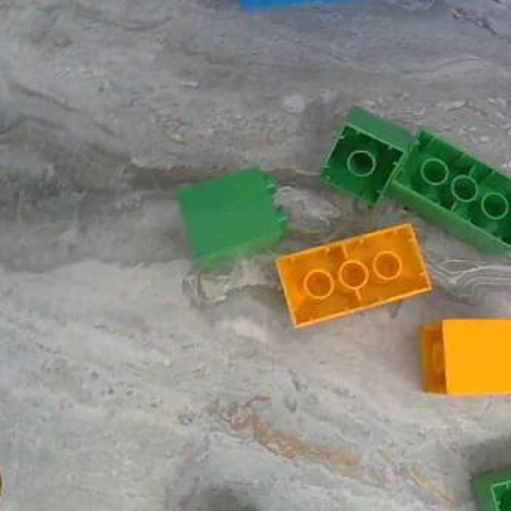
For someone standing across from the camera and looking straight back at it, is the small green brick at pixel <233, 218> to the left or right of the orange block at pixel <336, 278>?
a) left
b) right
b
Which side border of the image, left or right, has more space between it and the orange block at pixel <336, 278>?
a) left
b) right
a
